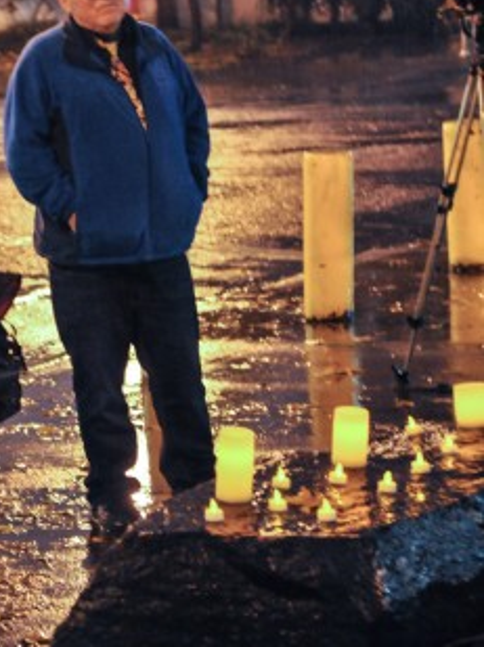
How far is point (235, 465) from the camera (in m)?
8.450
